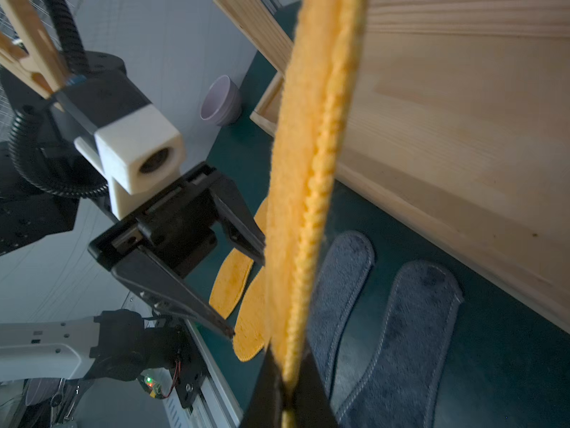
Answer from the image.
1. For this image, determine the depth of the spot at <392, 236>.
Roughly 28.5 centimetres from the viewpoint.
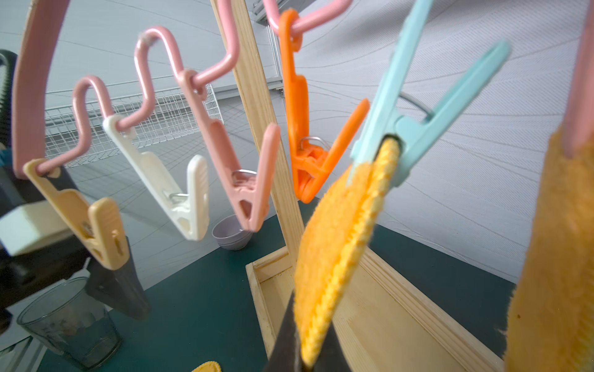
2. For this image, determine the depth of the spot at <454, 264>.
Roughly 42.7 centimetres from the viewpoint.
